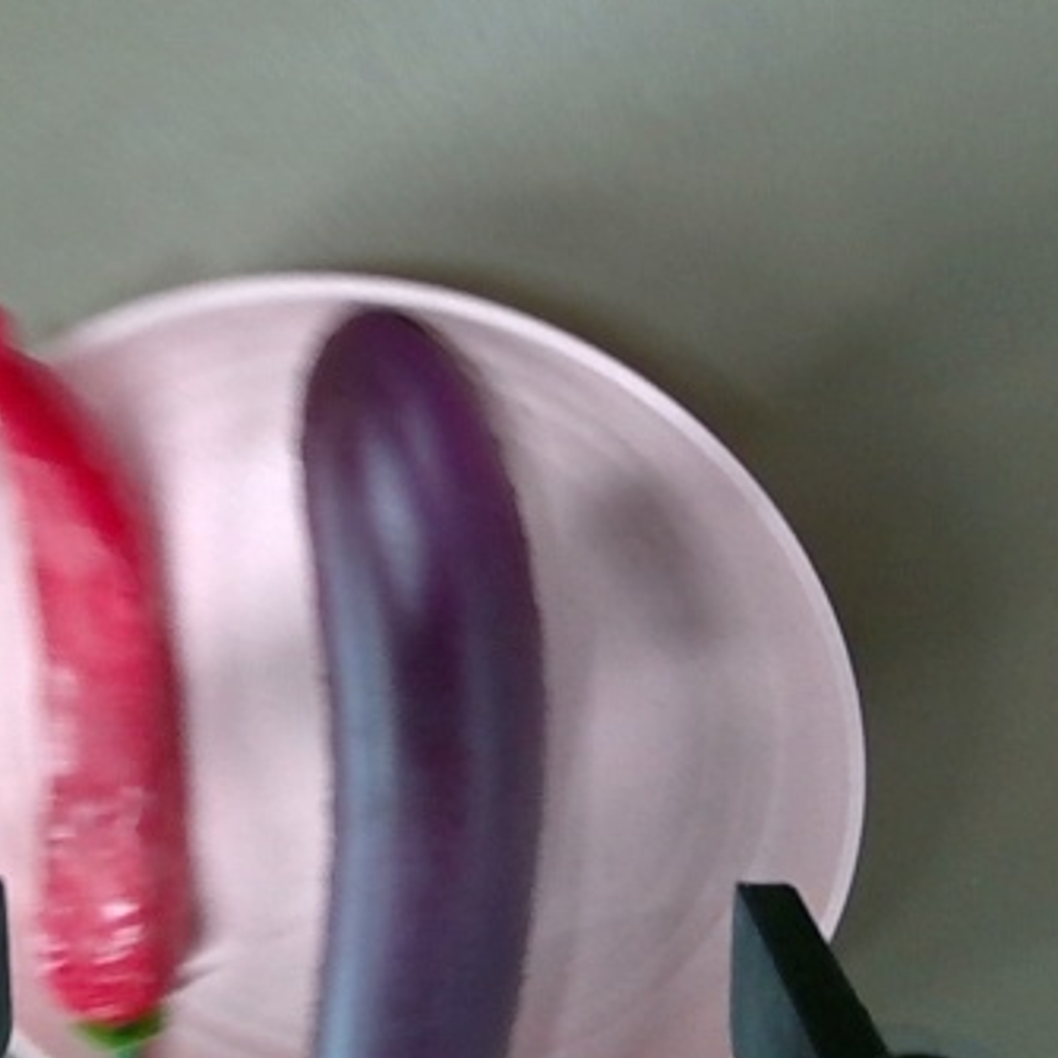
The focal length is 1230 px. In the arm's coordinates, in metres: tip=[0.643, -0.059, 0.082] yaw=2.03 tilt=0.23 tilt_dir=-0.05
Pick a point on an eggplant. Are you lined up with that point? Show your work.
Eggplant: at (418, 753)
Going straight down, the gripper lands at: (419, 740)
Gap right in the image ≈ 0.000 m
Gap up in the image ≈ -0.002 m
Image right, in the arm's axes = (cos(yaw), sin(yaw)) = (cos(2.03), sin(2.03)) = (-0.443, 0.896)
Image up, in the arm's axes = (-sin(yaw), cos(yaw)) = (-0.896, -0.443)
Move = gap right * image right + gap up * image up = 0.000 * (-0.443, 0.896) + (-0.002) * (-0.896, -0.443) = (0.002, 0.001) m
Goal = tip + move = (0.643, -0.059) + (0.002, 0.001) = (0.645, -0.058) m
Distance to move = sqrt(0.002^2 + 0.001^2) = 0.002 m
Lined up (within 0.02 m)? 0.002 < 0.02, so yes
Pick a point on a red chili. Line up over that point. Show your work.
Red chili: at (86, 721)
Going straight down, the gripper lands at: (419, 740)
Gap right in the image ≈ -0.068 m
Gap up in the image ≈ -0.011 m
Image right, in the arm's axes = (cos(yaw), sin(yaw)) = (cos(2.03), sin(2.03)) = (-0.443, 0.896)
Image up, in the arm's axes = (-sin(yaw), cos(yaw)) = (-0.896, -0.443)
Move = gap right * image right + gap up * image up = -0.068 * (-0.443, 0.896) + (-0.011) * (-0.896, -0.443) = (0.040, -0.056) m
Goal = tip + move = (0.643, -0.059) + (0.040, -0.056) = (0.683, -0.115) m
Distance to move = sqrt(0.040^2 + (-0.056)^2) = 0.069 m
Already lined up (within 0.02 m)? 0.069 >= 0.02, so no
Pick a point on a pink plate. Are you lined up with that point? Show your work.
Pink plate: at (696, 623)
Going straight down, the gripper lands at: (419, 740)
Gap right in the image ≈ 0.050 m
Gap up in the image ≈ 0.006 m
Image right, in the arm's axes = (cos(yaw), sin(yaw)) = (cos(2.03), sin(2.03)) = (-0.443, 0.896)
Image up, in the arm's axes = (-sin(yaw), cos(yaw)) = (-0.896, -0.443)
Move = gap right * image right + gap up * image up = 0.050 * (-0.443, 0.896) + 0.006 * (-0.896, -0.443) = (-0.028, 0.042) m
Goal = tip + move = (0.643, -0.059) + (-0.028, 0.042) = (0.615, -0.017) m
Distance to move = sqrt((-0.028)^2 + 0.042^2) = 0.050 m
Lined up (within 0.02 m)? 0.050 >= 0.02, so no
